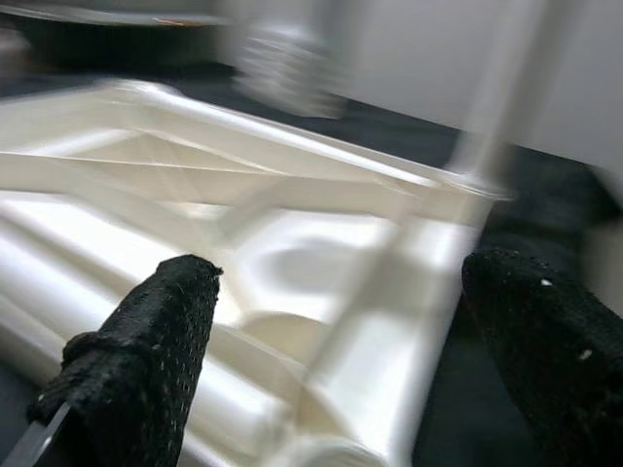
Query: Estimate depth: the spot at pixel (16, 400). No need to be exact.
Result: ~6 inches
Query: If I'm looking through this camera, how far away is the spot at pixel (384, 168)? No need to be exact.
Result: ~12 inches
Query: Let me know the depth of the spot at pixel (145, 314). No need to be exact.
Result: ~3 inches
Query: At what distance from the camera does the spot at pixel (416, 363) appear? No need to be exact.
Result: ~7 inches
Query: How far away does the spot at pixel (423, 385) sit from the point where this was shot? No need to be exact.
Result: ~7 inches
